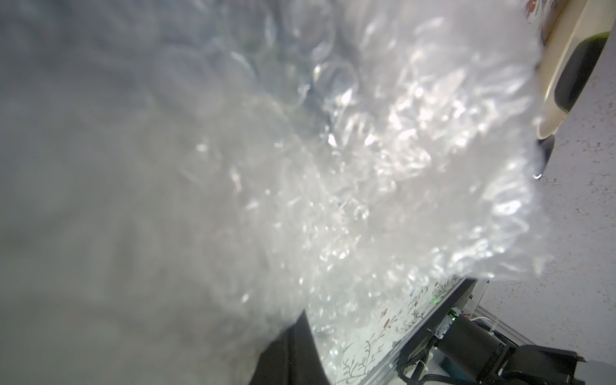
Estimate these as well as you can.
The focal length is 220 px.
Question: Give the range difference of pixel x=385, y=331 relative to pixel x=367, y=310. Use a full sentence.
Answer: Along the optical axis, pixel x=385, y=331 is offset behind pixel x=367, y=310 by 91 mm.

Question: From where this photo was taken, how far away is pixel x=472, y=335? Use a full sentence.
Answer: The distance from the camera to pixel x=472, y=335 is 309 mm.

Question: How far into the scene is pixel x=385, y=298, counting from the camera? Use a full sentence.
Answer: Pixel x=385, y=298 lies at roughly 136 mm from the camera.

